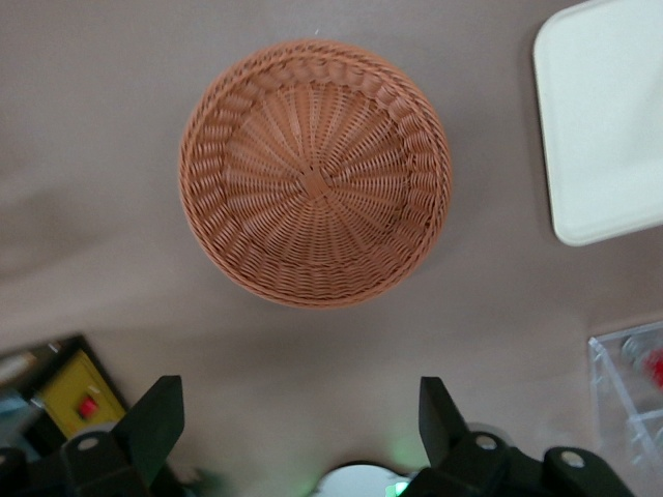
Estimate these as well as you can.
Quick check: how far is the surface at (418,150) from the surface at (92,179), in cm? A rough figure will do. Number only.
39
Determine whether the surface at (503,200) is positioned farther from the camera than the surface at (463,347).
no
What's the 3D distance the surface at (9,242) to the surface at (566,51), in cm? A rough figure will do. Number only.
70
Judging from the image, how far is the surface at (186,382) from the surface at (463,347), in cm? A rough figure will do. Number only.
42
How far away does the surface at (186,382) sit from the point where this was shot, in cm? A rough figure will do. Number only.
61
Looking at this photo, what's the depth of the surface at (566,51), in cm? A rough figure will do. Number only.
42
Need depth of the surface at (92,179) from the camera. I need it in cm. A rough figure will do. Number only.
49
